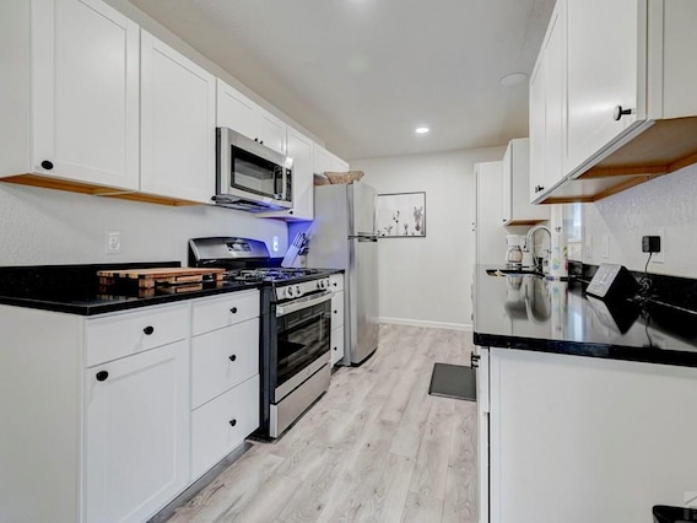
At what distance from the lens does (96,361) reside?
112cm

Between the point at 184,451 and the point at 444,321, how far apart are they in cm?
389

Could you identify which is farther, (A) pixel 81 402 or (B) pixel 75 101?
(B) pixel 75 101

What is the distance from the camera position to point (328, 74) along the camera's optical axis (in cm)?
269

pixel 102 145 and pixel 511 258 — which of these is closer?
pixel 102 145

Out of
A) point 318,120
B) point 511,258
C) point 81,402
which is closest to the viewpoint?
point 81,402

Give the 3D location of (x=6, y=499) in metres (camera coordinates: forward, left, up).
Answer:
(1.28, 1.29, -0.90)

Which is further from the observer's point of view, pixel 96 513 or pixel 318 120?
pixel 318 120

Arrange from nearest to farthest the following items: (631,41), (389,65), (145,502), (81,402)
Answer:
(631,41) → (81,402) → (145,502) → (389,65)

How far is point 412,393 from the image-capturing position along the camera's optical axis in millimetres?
2694

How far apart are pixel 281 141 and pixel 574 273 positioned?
2.35 metres

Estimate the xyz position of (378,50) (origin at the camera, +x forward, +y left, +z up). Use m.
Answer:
(2.38, -0.20, 1.44)

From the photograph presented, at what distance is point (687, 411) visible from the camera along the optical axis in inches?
30.7

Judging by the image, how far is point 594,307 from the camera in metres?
1.28

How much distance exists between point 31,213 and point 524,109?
12.6 ft

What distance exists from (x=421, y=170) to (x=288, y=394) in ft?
12.3

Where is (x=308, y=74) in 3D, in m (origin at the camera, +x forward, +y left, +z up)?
(2.70, 0.31, 1.45)

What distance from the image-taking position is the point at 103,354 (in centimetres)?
115

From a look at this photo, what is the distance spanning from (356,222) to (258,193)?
114 cm

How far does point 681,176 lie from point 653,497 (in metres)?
1.02

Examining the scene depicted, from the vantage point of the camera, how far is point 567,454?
34.0 inches

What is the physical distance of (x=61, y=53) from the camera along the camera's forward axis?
130 cm

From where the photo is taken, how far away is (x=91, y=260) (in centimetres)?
167
